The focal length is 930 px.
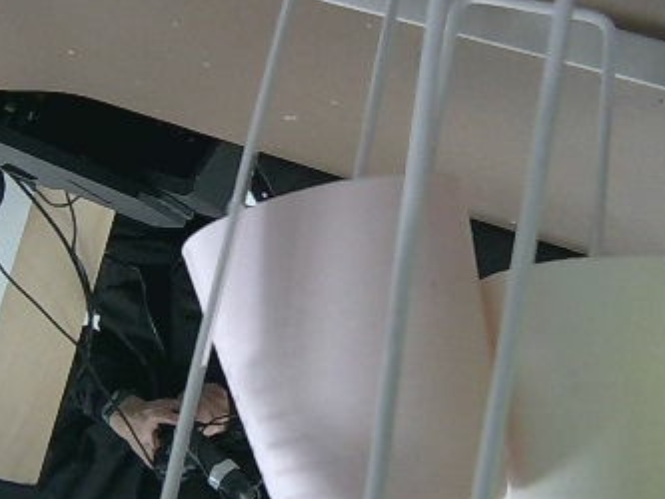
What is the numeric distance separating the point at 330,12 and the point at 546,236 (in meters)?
0.280

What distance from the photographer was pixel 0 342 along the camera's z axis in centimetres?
104.2

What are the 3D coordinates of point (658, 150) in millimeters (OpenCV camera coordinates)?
(129, -39, 372)

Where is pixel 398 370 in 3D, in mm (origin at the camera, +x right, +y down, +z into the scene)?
(12, 22, 171)

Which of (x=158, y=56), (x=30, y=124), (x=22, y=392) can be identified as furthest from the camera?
(x=22, y=392)

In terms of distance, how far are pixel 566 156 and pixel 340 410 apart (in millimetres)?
236

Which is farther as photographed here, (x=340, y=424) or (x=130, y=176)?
(x=130, y=176)

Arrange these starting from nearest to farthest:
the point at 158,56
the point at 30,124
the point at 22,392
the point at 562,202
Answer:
1. the point at 158,56
2. the point at 562,202
3. the point at 30,124
4. the point at 22,392

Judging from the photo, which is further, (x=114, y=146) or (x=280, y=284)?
(x=114, y=146)

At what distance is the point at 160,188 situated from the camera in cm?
55.5

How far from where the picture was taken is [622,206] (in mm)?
461

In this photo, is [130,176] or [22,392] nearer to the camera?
[130,176]

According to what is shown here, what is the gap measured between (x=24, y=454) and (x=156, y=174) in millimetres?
611

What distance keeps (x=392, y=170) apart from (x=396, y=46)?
6.49 inches

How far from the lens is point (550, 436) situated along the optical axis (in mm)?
219

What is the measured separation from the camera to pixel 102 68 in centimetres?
44.0

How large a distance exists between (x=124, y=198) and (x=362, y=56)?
25.9 centimetres

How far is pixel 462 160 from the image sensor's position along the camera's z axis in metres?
0.447

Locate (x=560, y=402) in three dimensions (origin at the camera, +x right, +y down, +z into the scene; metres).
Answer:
(0.053, 0.035, 0.217)

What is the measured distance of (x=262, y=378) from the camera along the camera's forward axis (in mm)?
216

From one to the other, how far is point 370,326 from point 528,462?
0.175 ft

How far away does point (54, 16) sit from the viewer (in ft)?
1.274

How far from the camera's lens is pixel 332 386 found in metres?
0.208
